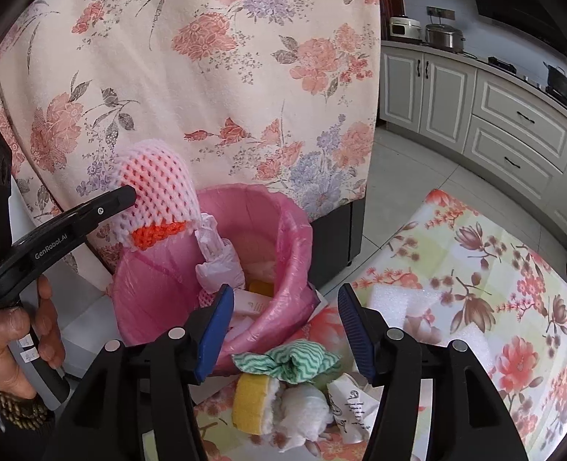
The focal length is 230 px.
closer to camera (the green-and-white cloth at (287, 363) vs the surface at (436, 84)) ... green-and-white cloth at (287, 363)
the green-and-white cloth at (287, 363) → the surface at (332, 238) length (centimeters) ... 55.7
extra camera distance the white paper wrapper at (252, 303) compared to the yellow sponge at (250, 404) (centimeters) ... 19.6
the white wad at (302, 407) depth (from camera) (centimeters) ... 14.3
